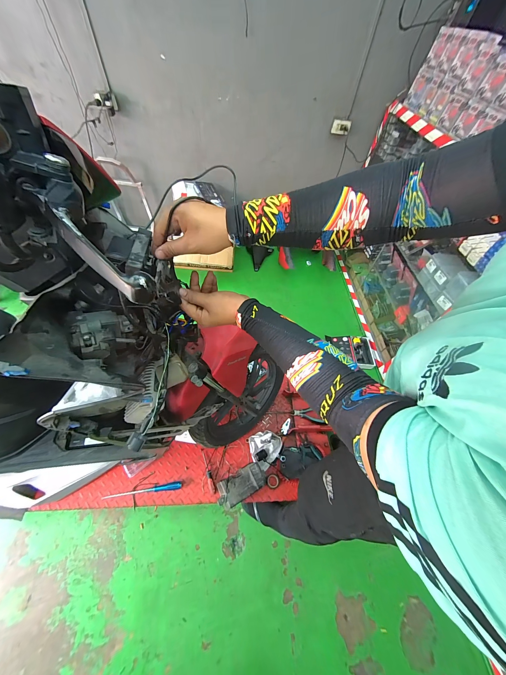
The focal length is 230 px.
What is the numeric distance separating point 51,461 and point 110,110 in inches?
75.73

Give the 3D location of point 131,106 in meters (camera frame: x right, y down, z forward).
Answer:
(-0.771, -1.471, 1.468)

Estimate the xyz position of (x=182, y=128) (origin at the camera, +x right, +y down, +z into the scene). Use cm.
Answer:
(-49.2, -145.6, 160.5)

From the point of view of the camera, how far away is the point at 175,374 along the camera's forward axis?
440 millimetres

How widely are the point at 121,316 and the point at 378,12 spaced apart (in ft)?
6.648

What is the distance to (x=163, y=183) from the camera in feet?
5.877

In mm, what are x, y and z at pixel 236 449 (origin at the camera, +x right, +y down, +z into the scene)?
(-74, 505, 1039)

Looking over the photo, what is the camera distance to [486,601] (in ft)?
0.343

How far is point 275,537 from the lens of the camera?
3.307ft

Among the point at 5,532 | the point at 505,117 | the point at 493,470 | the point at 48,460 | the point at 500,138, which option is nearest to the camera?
the point at 493,470

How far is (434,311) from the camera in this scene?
120.9 cm

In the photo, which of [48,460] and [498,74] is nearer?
[48,460]

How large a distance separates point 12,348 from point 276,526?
44.82 inches

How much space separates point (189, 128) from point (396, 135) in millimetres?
1366

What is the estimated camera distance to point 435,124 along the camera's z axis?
112.6cm

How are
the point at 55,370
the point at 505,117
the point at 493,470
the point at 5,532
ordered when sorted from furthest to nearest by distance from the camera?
the point at 5,532 → the point at 505,117 → the point at 55,370 → the point at 493,470

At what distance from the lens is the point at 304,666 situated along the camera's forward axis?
0.843m

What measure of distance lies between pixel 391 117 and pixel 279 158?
755 mm

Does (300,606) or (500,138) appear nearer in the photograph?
(500,138)

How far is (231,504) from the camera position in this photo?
0.842 metres

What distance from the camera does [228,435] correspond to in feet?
3.181

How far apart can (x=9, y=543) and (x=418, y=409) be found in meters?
1.548

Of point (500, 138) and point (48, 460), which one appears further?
point (48, 460)
